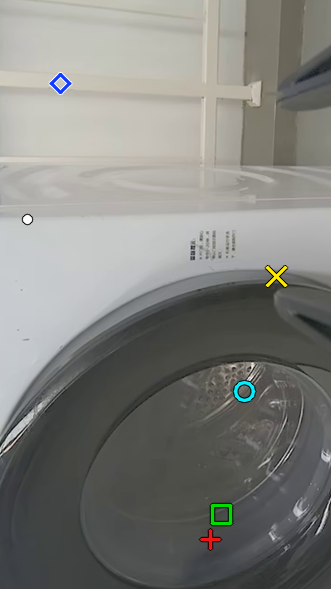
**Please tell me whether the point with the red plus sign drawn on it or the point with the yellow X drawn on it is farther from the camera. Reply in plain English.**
The point with the red plus sign drawn on it is the farther one.

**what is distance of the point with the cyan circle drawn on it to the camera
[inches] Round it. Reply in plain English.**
That's 21 inches.

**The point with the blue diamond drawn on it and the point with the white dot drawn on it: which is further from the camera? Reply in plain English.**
The point with the blue diamond drawn on it lies farther out.

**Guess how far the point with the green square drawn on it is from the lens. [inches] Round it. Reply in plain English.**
Approximately 25 inches.

